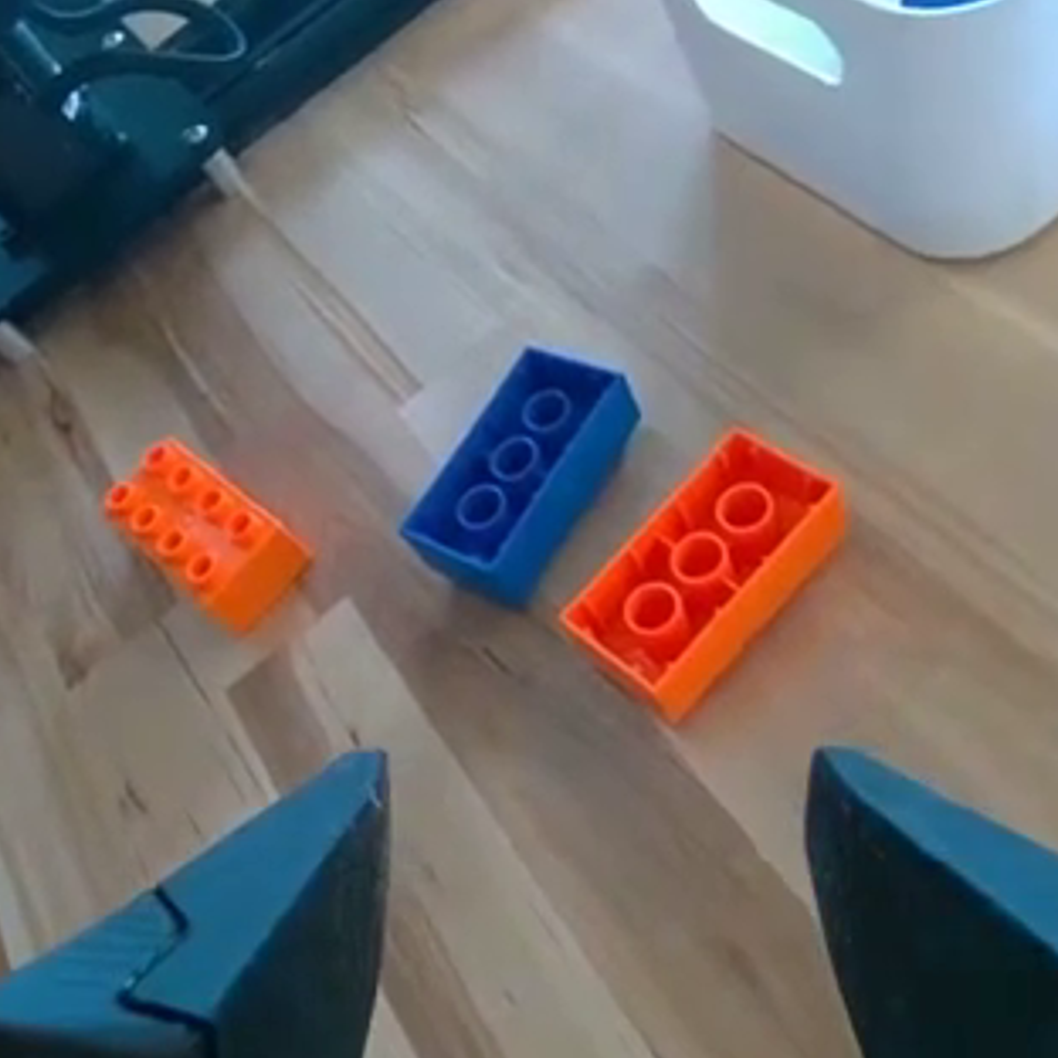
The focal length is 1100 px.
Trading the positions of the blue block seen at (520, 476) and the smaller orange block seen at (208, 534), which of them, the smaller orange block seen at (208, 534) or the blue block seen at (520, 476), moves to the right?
the smaller orange block
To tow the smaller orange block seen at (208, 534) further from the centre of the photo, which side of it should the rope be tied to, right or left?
left
